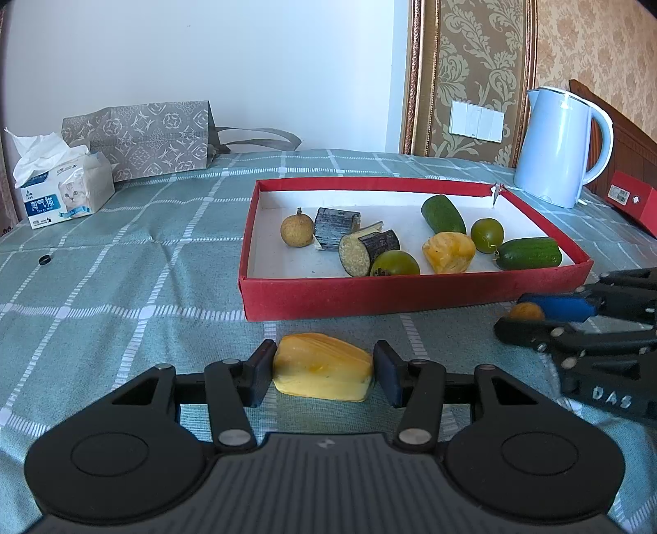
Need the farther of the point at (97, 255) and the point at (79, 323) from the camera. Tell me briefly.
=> Farther: the point at (97, 255)
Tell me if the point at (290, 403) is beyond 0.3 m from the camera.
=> No.
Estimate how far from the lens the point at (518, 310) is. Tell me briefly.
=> Depth: 0.17 m.
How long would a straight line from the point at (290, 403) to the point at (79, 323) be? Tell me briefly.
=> Close to 0.17 m.
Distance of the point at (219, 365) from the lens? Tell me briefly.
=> 0.10 m from the camera.
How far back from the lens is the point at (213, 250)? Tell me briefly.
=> 0.26 m.
